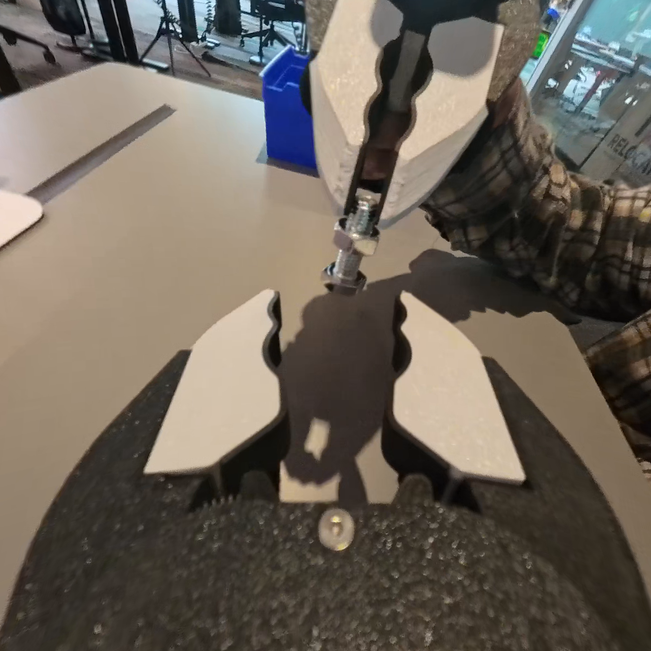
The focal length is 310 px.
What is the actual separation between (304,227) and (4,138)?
1.195 ft

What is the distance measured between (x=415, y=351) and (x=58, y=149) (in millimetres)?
501

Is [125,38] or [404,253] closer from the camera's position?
[404,253]

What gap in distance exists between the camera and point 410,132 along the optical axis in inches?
4.00

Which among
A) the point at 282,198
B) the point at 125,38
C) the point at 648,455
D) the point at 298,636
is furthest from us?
the point at 125,38

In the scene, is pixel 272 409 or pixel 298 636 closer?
pixel 298 636

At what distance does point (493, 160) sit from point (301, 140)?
0.313 m

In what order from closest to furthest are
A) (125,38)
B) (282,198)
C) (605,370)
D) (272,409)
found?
(272,409)
(605,370)
(282,198)
(125,38)

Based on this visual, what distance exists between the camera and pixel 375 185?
21.0 cm

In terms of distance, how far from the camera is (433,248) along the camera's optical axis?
0.393 m

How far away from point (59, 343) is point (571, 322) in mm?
523

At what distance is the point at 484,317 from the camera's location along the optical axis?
329mm

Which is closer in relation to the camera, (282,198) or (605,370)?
(605,370)

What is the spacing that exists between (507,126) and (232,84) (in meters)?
3.369

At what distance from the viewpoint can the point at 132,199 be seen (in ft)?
1.138

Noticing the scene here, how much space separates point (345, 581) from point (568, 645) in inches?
1.14

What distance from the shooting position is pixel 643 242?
0.274 m

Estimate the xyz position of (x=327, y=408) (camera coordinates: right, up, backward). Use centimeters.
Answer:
(0.2, -6.2, -23.6)

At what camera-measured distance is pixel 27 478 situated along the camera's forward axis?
182mm

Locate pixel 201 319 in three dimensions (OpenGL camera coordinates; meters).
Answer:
(-0.104, 0.006, -0.266)

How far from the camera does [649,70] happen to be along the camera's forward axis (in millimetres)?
2087

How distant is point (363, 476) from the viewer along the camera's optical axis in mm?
210

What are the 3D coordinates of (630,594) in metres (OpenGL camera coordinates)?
(0.046, -0.041, -0.046)
